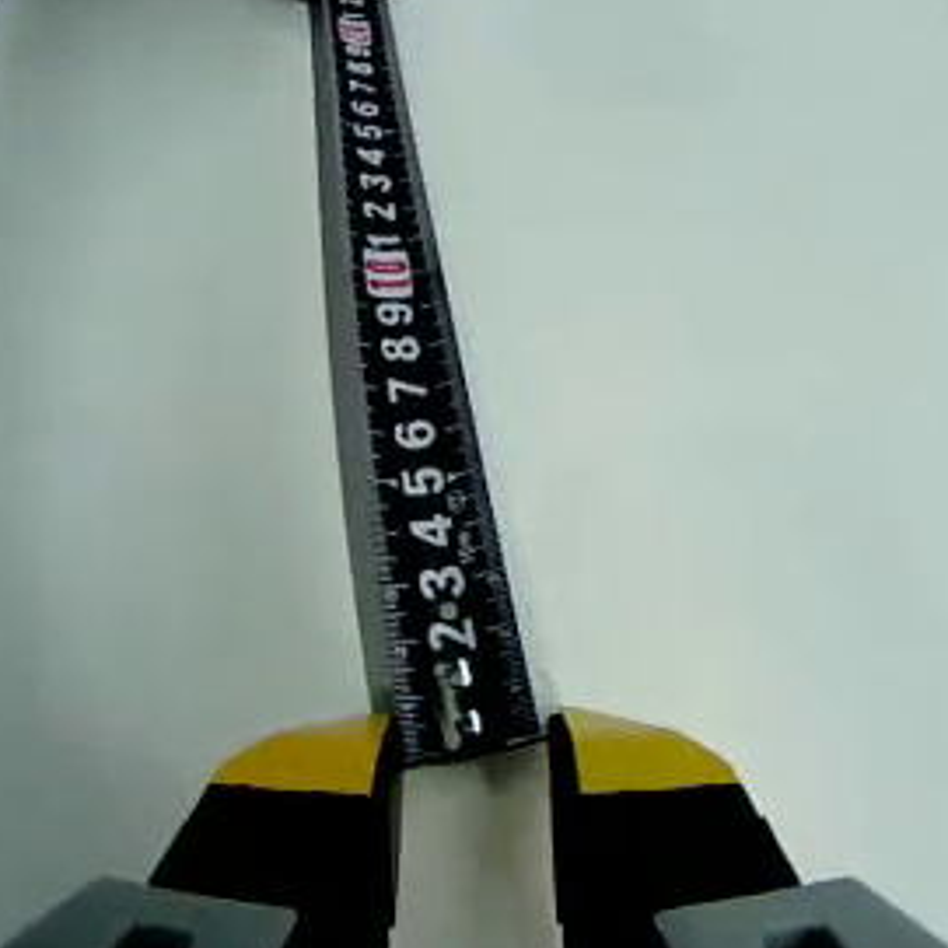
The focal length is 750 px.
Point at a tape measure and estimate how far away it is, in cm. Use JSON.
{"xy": [442, 638], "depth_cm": 12.6}
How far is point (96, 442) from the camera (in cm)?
15.5
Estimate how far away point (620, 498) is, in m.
0.154
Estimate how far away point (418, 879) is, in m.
0.113
